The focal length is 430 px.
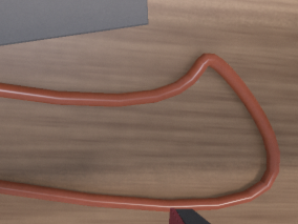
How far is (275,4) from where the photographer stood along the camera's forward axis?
247mm

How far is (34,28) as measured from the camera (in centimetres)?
15.7

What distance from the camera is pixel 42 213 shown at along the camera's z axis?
229mm

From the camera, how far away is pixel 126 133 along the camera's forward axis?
23.5 centimetres
